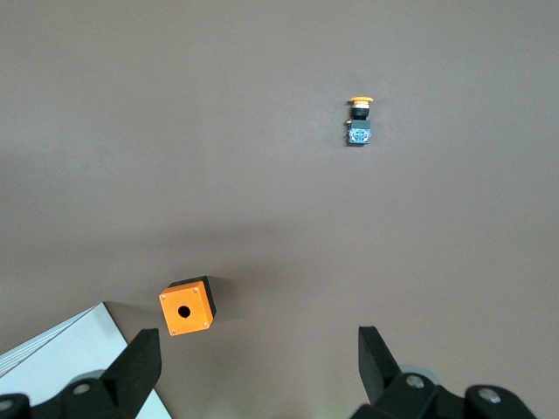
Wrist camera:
Q: Measure the straight-line distance from the point at (x=1, y=188) to the point at (x=155, y=243). In cm, please. Just the number.
A: 30.5
Q: Measure the straight-line distance from the point at (x=334, y=206) to the point at (x=203, y=34). In cm, please. Just the number.
A: 37.7
Q: Measure the straight-line distance from the point at (x=251, y=168) to the point at (x=341, y=384). In cm, please. Just the number.
A: 45.3
Q: What's the range from the camera to the point at (x=334, y=206)? In cm, please. Just the number.
A: 61.4
